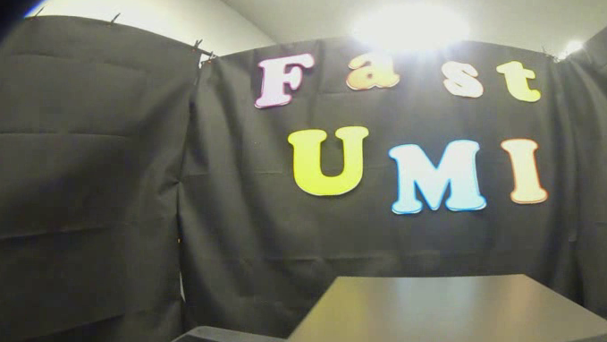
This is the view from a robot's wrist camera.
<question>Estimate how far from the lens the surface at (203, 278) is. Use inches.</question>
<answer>21.3</answer>
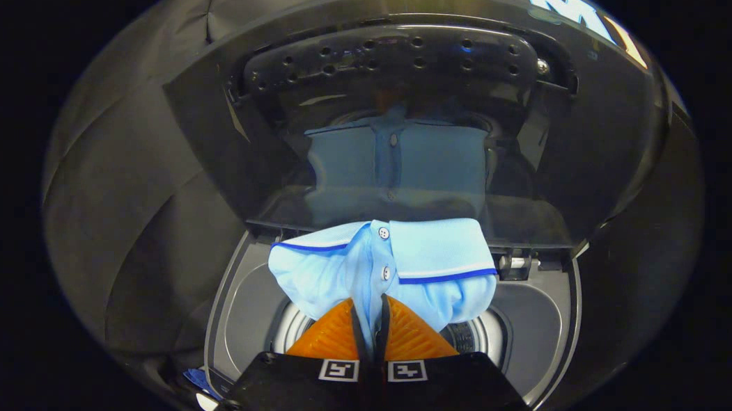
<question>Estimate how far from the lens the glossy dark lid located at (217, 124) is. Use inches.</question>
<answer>6.3</answer>
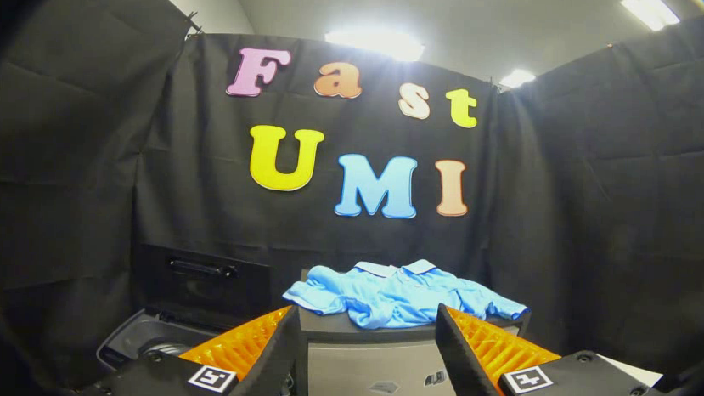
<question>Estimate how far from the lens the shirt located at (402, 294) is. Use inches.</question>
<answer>16.2</answer>
